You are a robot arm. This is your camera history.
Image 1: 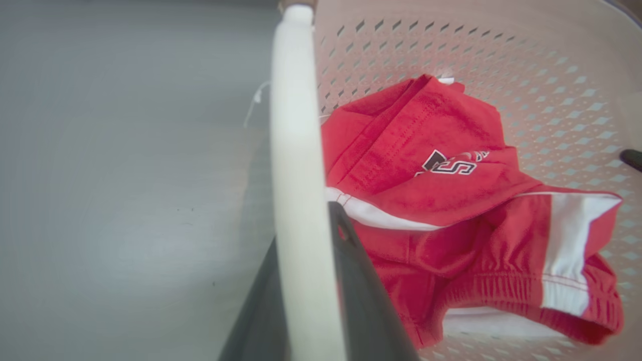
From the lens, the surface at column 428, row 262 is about 6.5 inches away.
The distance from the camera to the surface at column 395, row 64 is 7.3 inches.
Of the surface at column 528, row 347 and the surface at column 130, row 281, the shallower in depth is the surface at column 528, row 347.
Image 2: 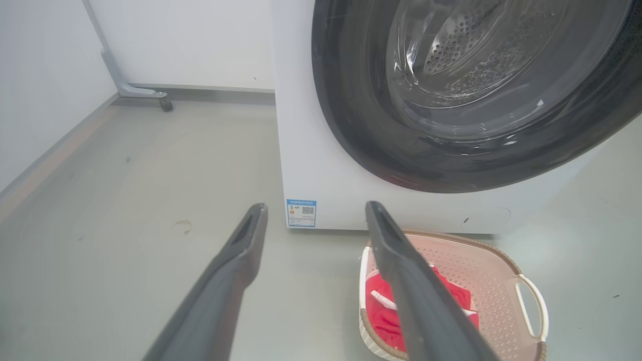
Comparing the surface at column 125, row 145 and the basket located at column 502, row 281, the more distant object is the surface at column 125, row 145.
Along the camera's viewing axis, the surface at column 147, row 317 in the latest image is 20.3 inches out.
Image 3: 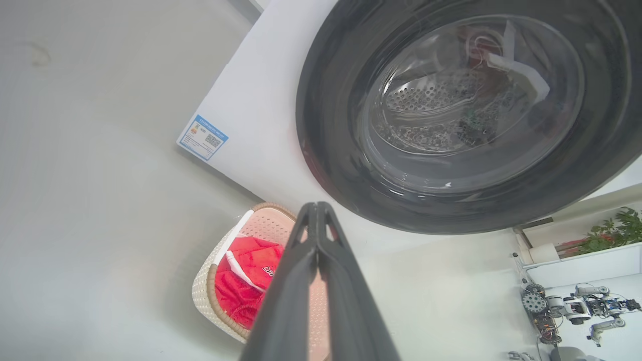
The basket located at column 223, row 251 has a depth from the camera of 15.1 inches.
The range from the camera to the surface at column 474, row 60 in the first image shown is 7.7 inches.
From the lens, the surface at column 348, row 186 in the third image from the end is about 7.2 inches away.
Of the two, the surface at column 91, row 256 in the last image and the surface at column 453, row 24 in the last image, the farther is the surface at column 91, row 256 in the last image.
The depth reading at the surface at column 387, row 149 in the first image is 7.0 inches.
